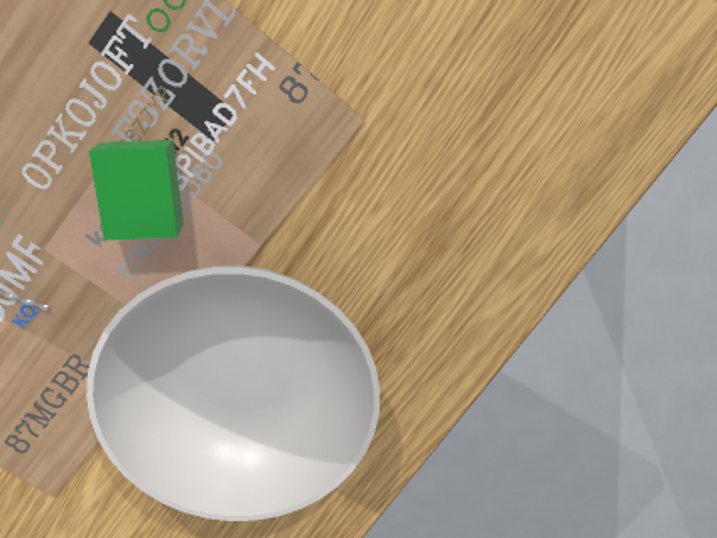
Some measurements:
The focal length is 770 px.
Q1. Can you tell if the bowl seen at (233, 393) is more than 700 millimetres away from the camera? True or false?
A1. false

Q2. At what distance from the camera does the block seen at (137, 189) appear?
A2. The block seen at (137, 189) sits about 345 millimetres away.

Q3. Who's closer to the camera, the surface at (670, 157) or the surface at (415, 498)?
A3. I'd say the surface at (670, 157).

